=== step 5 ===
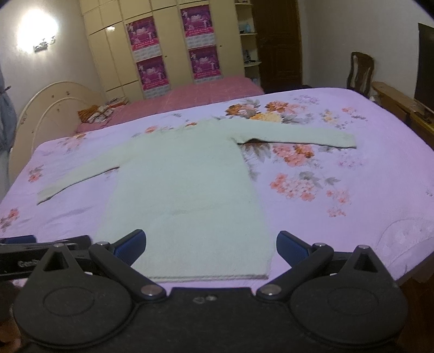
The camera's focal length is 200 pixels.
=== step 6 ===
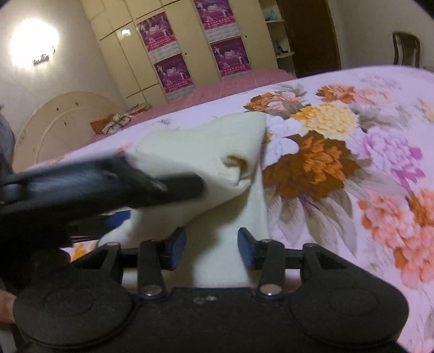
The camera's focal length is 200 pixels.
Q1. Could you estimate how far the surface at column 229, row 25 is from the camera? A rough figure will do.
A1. 1.75 m

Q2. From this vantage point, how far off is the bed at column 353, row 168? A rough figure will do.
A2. 0.18 m

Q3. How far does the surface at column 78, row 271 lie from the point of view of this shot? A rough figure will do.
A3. 0.06 m

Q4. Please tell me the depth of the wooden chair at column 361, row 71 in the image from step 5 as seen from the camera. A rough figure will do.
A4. 1.53 m

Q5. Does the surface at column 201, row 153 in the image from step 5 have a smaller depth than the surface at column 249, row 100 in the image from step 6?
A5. no

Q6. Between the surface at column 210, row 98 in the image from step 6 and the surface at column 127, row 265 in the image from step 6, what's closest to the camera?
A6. the surface at column 127, row 265 in the image from step 6

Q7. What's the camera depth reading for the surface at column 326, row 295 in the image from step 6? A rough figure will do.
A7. 0.05 m

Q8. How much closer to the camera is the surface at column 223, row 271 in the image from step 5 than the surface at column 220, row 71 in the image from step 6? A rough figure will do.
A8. 1.84 m

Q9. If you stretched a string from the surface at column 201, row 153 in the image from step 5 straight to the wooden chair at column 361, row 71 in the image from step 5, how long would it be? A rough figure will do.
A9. 2.30 m

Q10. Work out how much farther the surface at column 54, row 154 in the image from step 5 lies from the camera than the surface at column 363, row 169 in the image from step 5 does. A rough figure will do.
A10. 0.34 m

